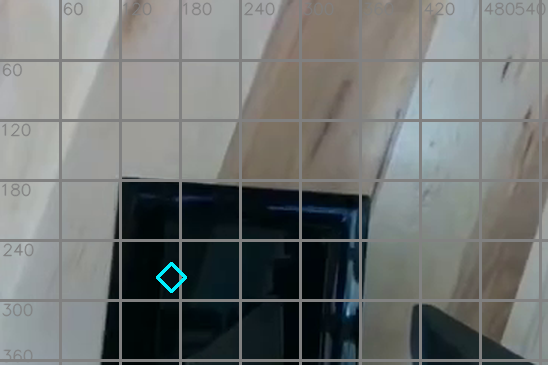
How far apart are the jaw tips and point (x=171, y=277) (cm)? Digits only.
4.7
